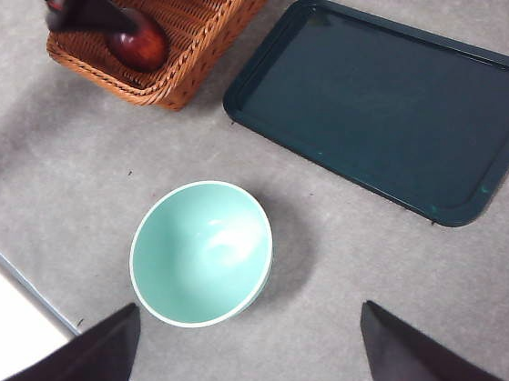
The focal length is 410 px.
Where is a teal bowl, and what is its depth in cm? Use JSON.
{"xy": [201, 245], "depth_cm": 38.1}
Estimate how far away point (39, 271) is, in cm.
42.6
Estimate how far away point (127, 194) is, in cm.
43.1
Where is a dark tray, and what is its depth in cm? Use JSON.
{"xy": [420, 115], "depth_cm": 36.6}
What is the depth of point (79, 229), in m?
0.432
